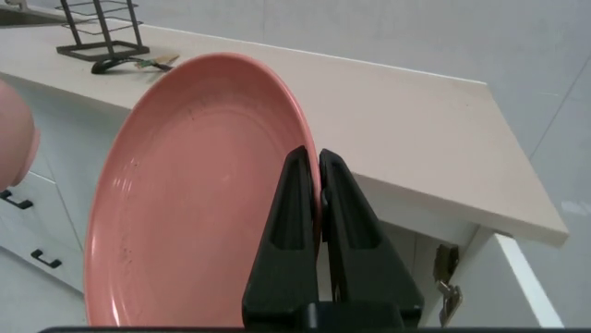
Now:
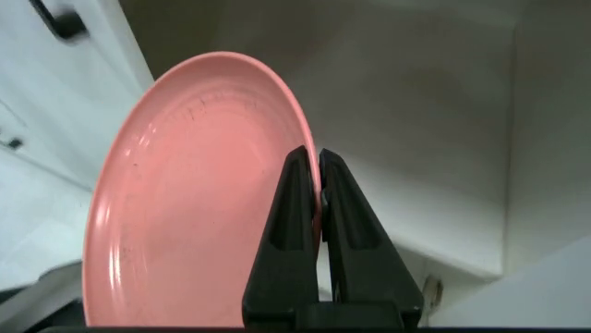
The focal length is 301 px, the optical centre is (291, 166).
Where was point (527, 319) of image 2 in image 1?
out of view
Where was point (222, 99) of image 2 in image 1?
moved
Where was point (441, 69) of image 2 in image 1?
hidden
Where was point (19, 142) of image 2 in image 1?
[62, 263]
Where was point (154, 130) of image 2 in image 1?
moved
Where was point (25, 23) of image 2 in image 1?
hidden
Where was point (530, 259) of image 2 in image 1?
out of view
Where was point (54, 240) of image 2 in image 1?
out of view
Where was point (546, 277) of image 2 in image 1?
out of view
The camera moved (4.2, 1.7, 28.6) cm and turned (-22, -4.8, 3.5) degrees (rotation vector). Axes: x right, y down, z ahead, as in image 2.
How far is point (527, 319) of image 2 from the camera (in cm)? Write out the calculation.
In image 1: out of view, so can't triangulate
Depth by eye: about 22.7 cm
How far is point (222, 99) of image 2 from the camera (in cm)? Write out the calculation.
In image 1: it moved, so can't triangulate
Depth by eye: about 16.0 cm
